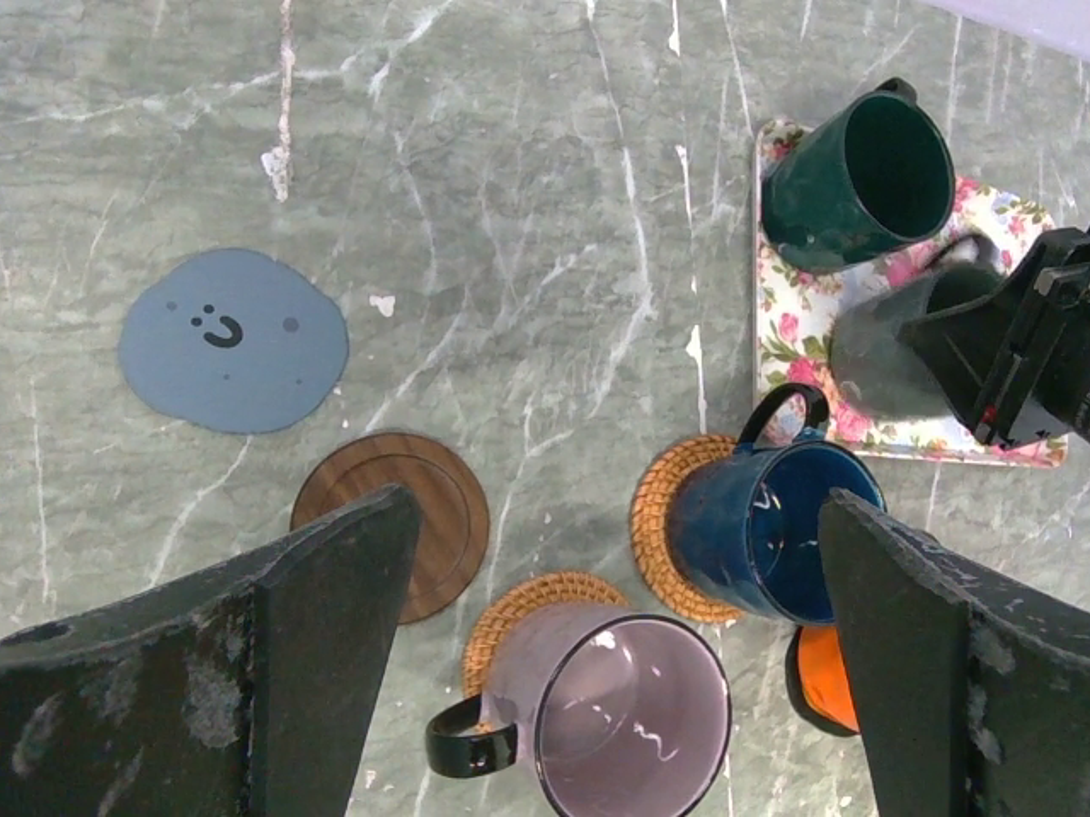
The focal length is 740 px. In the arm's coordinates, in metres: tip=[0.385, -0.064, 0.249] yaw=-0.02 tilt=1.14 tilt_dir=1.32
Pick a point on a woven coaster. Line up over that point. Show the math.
Woven coaster: at (692, 451)
Where the gripper would land: (406, 530)
Gap right in the image ≈ 0.156 m
Gap up in the image ≈ 0.050 m
Image right, in the arm's axes = (cos(yaw), sin(yaw)) = (cos(-0.02), sin(-0.02)) = (1.000, -0.020)
Image up, in the arm's axes = (-sin(yaw), cos(yaw)) = (0.020, 1.000)
Move = gap right × image right + gap up × image up = 0.156 × (1.000, -0.020) + 0.050 × (0.020, 1.000) = (0.157, 0.047) m
New position = tip + move = (0.385, -0.064) + (0.157, 0.047) = (0.542, -0.017) m
Distance to move = √(0.157² + 0.047²) = 0.164 m
Lined up already (within 0.02 m)? 0.164 ≥ 0.02, so no
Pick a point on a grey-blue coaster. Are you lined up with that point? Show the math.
Grey-blue coaster: at (237, 336)
Where the gripper would land: (406, 530)
Gap right in the image ≈ -0.082 m
Gap up in the image ≈ 0.083 m
Image right, in the arm's axes = (cos(yaw), sin(yaw)) = (cos(-0.02), sin(-0.02)) = (1.000, -0.020)
Image up, in the arm's axes = (-sin(yaw), cos(yaw)) = (0.020, 1.000)
Move = gap right × image right + gap up × image up = -0.082 × (1.000, -0.020) + 0.083 × (0.020, 1.000) = (-0.080, 0.085) m
New position = tip + move = (0.385, -0.064) + (-0.080, 0.085) = (0.305, 0.021) m
Distance to move = √((-0.080)² + 0.085²) = 0.117 m
Lined up (within 0.02 m)? 0.117 ≥ 0.02, so no
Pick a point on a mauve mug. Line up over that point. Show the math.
Mauve mug: at (602, 707)
Where the gripper would land: (406, 530)
Gap right in the image ≈ 0.103 m
Gap up in the image ≈ -0.087 m
Image right, in the arm's axes = (cos(yaw), sin(yaw)) = (cos(-0.02), sin(-0.02)) = (1.000, -0.020)
Image up, in the arm's axes = (-sin(yaw), cos(yaw)) = (0.020, 1.000)
Move = gap right × image right + gap up × image up = 0.103 × (1.000, -0.020) + (-0.087) × (0.020, 1.000) = (0.101, -0.089) m
New position = tip + move = (0.385, -0.064) + (0.101, -0.089) = (0.486, -0.153) m
Distance to move = √(0.101² + (-0.089)²) = 0.135 m
Lined up already (within 0.02 m)? 0.135 ≥ 0.02, so no
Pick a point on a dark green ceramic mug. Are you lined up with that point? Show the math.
Dark green ceramic mug: at (888, 188)
Where the gripper would land: (406, 530)
Gap right in the image ≈ 0.267 m
Gap up in the image ≈ 0.219 m
Image right, in the arm's axes = (cos(yaw), sin(yaw)) = (cos(-0.02), sin(-0.02)) = (1.000, -0.020)
Image up, in the arm's axes = (-sin(yaw), cos(yaw)) = (0.020, 1.000)
Move = gap right × image right + gap up × image up = 0.267 × (1.000, -0.020) + 0.219 × (0.020, 1.000) = (0.271, 0.214) m
New position = tip + move = (0.385, -0.064) + (0.271, 0.214) = (0.656, 0.150) m
Distance to move = √(0.271² + 0.214²) = 0.345 m
Lined up (within 0.02 m)? 0.345 ≥ 0.02, so no
